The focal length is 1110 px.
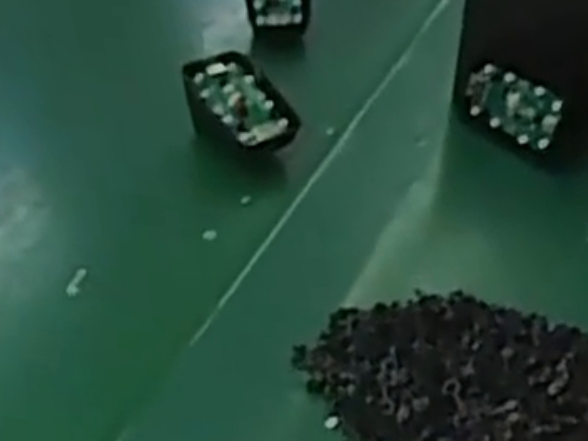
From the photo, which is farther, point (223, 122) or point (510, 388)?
point (223, 122)

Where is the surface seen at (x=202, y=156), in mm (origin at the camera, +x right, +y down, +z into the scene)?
(-49, -34, 600)

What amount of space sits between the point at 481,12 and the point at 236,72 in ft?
0.480

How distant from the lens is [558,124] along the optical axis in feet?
1.913

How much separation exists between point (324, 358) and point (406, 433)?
52 mm

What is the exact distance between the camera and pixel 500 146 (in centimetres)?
58.9

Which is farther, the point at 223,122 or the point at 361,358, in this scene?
the point at 223,122

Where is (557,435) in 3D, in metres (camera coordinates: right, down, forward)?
(0.100, 0.081, 0.418)

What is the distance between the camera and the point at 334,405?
0.435m

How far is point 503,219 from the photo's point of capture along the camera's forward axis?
1.792ft

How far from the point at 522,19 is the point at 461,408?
1.005 ft

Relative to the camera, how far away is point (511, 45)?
68.6cm

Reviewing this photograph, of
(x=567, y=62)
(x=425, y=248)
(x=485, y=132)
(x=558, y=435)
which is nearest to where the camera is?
(x=558, y=435)

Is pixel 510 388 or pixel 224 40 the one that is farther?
pixel 224 40

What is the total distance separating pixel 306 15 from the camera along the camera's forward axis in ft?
2.328

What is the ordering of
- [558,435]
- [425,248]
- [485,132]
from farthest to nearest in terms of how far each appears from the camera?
[485,132]
[425,248]
[558,435]

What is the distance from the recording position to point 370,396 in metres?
0.429

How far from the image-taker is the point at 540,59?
27.93 inches

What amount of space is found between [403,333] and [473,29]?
260 mm

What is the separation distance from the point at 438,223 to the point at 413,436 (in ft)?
0.473

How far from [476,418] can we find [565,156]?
8.31 inches

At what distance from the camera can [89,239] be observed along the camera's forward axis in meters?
0.897

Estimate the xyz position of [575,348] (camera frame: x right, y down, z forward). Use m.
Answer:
(0.117, 0.053, 0.458)
